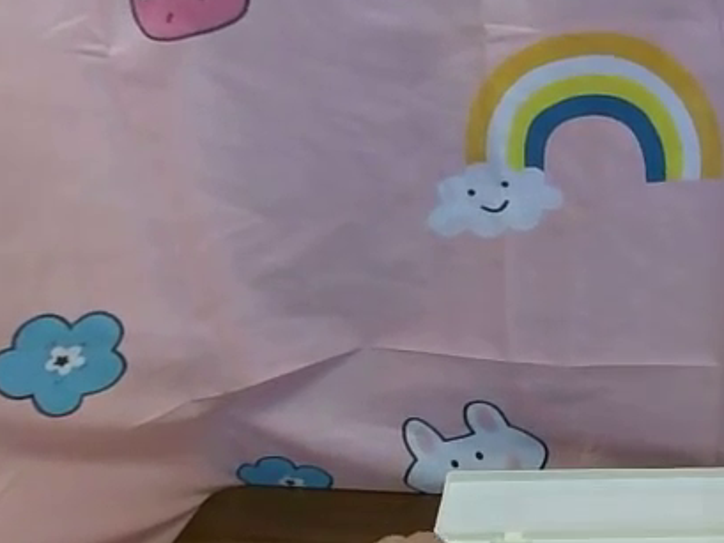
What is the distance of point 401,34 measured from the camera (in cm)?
60.9

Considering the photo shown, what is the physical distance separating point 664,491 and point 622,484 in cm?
3.5

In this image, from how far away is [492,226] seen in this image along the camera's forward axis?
667mm

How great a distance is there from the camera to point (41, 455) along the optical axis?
0.640m

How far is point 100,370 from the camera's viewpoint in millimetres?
661

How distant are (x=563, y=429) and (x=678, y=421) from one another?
102 millimetres

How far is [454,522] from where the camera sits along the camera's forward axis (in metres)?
0.621

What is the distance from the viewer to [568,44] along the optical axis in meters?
0.589

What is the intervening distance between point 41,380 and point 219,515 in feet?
0.817

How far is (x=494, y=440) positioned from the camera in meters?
0.748

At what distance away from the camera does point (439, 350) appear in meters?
0.728

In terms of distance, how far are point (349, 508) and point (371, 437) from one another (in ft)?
0.265

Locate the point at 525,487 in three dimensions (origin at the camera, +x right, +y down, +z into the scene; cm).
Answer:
(11.7, 18.1, 63.0)

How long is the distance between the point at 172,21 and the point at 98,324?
221 mm

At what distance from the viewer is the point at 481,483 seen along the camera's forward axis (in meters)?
0.645

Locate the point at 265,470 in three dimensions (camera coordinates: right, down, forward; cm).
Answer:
(-8.5, 20.4, 83.1)

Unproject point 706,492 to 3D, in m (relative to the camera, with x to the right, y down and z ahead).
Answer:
(0.255, 0.188, 0.602)
